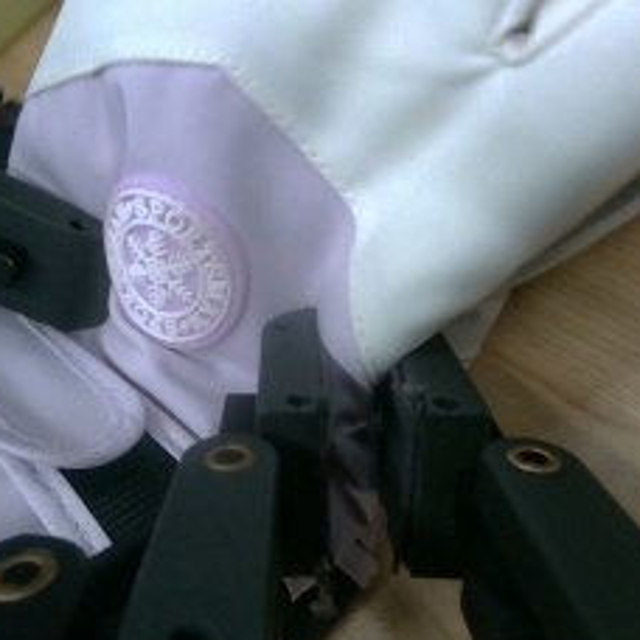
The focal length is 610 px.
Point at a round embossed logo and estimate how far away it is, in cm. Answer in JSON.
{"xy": [169, 245], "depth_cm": 9.5}
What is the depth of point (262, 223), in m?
0.092
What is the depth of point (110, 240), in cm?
10.2
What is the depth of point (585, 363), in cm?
12.0
